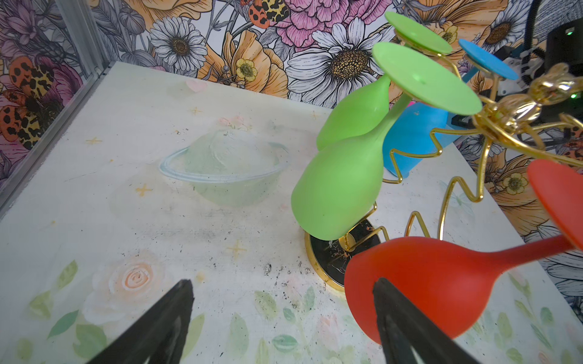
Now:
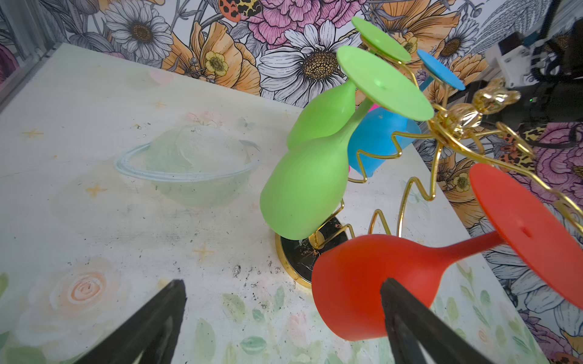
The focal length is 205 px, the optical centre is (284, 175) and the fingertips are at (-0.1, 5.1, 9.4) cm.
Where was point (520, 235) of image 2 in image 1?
out of view
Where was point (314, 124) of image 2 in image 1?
[345, 124]
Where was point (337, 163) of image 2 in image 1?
[371, 163]
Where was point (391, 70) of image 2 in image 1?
[431, 63]
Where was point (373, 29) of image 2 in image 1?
[408, 22]
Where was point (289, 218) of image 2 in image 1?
[320, 218]
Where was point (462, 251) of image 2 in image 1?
[517, 257]
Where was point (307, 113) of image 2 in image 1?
[337, 113]
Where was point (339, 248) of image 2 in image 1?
[372, 250]
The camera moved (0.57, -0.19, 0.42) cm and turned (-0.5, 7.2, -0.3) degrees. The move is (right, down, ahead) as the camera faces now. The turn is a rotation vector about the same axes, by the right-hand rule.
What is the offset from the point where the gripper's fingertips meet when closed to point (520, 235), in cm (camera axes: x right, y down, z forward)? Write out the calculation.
In image 1: out of view, so can't triangulate
Depth by eye ≈ 10.0 cm
Right of the camera ≈ 11.5 cm
Down from the camera ≈ 2.7 cm
From the fingertips = (right, down, depth) − fingertips = (11.5, 2.7, 10.0) − (-0.1, 5.1, 9.4) = (11.6, -2.4, 0.6) cm
If I closed now, would that point be between the fingertips? no
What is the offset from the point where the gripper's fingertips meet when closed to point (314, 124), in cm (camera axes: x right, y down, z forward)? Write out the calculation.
In image 1: (345, 124)
Lens distortion: small
Without the rotation = (345, 124) rotated by (0.5, -7.2, 0.3) degrees = (318, 124)
Disparity in x = 318 − 314 = 4 px, too small to triangulate
Depth by eye ≈ 27.5 cm
Right of the camera ≈ 4.1 cm
Down from the camera ≈ -6.4 cm
From the fingertips = (right, down, depth) − fingertips = (4.1, -6.4, 27.5) − (-0.1, 5.1, 9.4) = (4.2, -11.5, 18.1) cm
If I closed now, would that point be between the fingertips? no
